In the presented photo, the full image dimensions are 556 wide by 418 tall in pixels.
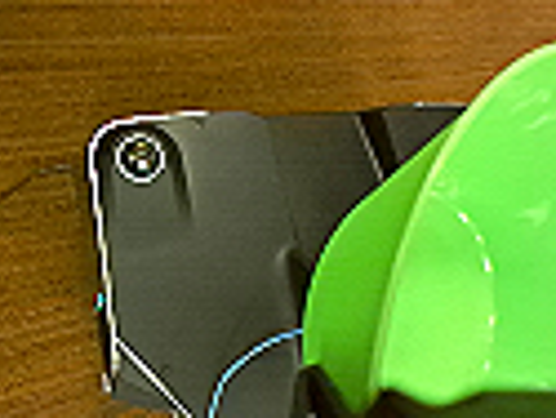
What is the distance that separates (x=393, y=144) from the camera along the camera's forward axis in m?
0.602

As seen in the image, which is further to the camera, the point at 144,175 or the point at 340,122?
the point at 340,122

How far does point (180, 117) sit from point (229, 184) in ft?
0.351

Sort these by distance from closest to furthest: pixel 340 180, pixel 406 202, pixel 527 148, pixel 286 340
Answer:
1. pixel 406 202
2. pixel 527 148
3. pixel 286 340
4. pixel 340 180

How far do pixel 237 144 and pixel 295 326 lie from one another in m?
0.235

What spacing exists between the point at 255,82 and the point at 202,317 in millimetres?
451

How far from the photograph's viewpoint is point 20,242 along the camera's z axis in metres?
0.510

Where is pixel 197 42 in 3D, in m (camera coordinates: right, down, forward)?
(-0.156, -0.324, 0.775)

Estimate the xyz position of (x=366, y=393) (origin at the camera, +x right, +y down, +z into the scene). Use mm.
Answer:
(24, 50, 110)

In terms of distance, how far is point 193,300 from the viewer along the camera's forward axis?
17.06 inches

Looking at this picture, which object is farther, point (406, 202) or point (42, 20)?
point (42, 20)

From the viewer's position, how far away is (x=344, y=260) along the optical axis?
0.452 feet

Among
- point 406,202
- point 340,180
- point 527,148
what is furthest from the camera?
point 340,180

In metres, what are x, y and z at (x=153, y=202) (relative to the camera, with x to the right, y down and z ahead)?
(-0.143, -0.008, 0.455)

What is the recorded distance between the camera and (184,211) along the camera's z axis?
46.4 centimetres

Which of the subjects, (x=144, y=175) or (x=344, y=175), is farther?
(x=344, y=175)

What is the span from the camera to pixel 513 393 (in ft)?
0.270

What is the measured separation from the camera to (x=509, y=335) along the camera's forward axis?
0.592ft

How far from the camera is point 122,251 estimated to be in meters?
0.429

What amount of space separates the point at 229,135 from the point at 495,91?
40.8 centimetres

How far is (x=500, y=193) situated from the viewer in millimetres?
173

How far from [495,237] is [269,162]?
1.189ft

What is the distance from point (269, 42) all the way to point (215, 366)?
0.622 metres
